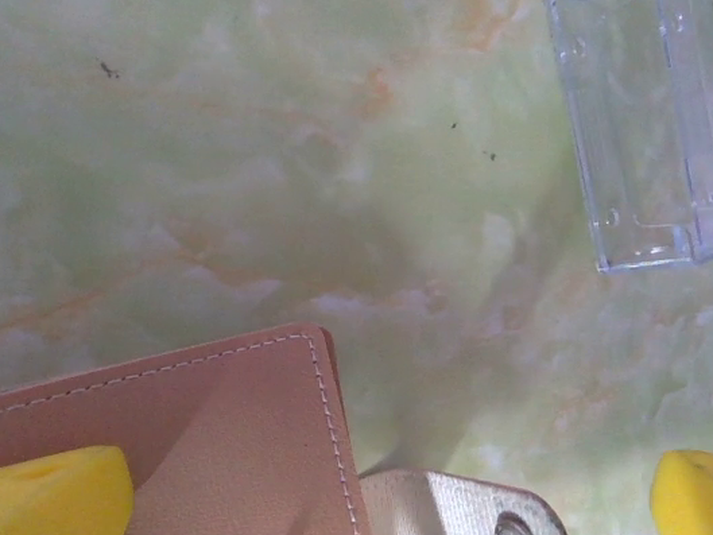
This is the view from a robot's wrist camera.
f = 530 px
What distance is the card holder at pixel (228,453) from the camera at (mm)? No need to be exact. Use a full sentence.
From where the picture was taken, the card holder at pixel (228,453) is about 103 millimeters away.
is the bare table at pixel (221,156) further away than 200 millimeters from cam
True or false?
false
What distance is there between the bare table at pixel (221,156) and point (659,444) (mm)? No need to be exact. Use a full sentence.
distance from the bare table at pixel (221,156) to point (659,444) is roughly 192 millimeters
camera to point (659,444) distance pls
Measure in mm. No need to be exact. Use a full sentence.
The distance between the lens and point (659,444) is 198 millimeters.
Hey, which is nearer the camera, point (26,175) or point (472,457)? Use a full sentence.
Comparing point (26,175) and point (472,457), the smaller distance from the camera belongs to point (26,175).
From this vantage point, how far off is point (7,194) (mm)? No need to be exact. Use a full sentence.
The distance between the lens and point (7,194) is 101 millimeters.
